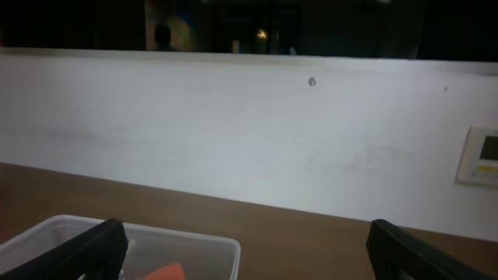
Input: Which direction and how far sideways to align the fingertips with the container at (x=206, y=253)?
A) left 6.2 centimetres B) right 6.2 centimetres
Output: A
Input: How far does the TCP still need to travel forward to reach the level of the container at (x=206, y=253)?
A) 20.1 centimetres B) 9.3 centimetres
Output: A
